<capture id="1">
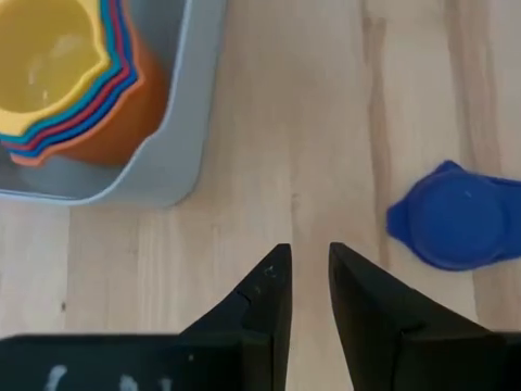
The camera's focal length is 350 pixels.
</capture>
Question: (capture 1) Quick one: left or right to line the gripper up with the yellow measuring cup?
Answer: Left.

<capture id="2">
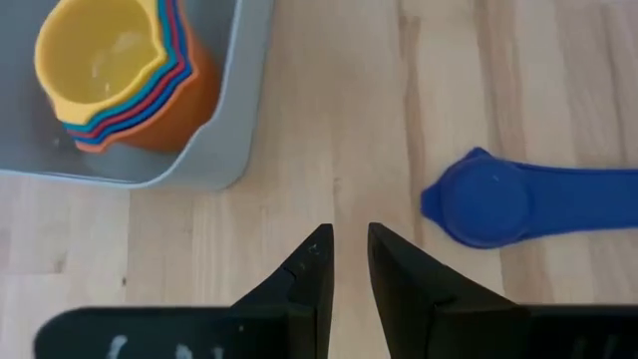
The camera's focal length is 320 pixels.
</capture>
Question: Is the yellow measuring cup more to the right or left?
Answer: Left.

